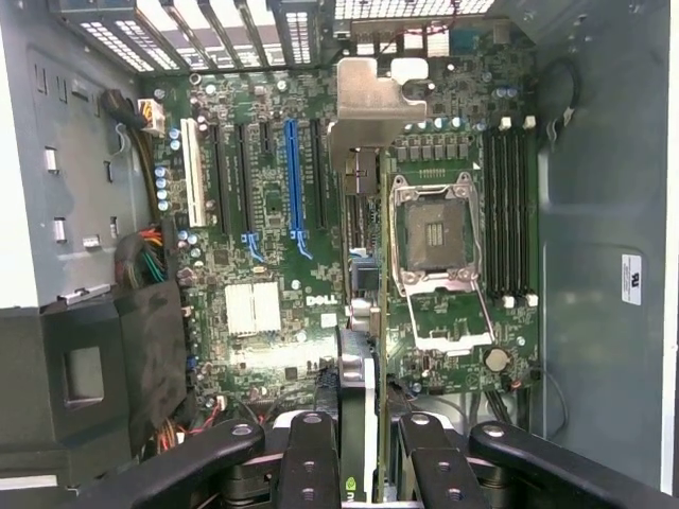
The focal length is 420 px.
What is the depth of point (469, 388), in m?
0.37
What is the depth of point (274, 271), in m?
0.35
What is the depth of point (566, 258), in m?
0.33
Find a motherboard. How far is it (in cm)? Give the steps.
Position in the image: (274, 273)
Endpoints: (177, 237), (536, 207)
Apparent size = sqrt((536 - 177)^2 + (237 - 207)^2) = 360 px
Actual size ≈ 30.4 cm
Depth = focal length * actual size / apparent size = 420 * 30.4 / 360 = 35.5 cm
